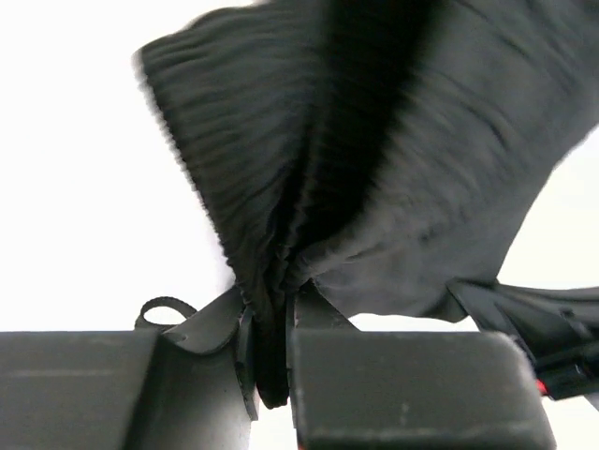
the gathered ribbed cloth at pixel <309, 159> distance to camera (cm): 15.4
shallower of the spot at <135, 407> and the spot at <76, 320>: spot at <135, 407>
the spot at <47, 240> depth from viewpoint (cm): 16.5
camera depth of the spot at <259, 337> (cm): 11.1
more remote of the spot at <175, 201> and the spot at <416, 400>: spot at <175, 201>
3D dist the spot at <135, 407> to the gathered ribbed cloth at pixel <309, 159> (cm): 12.8
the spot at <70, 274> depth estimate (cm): 18.4
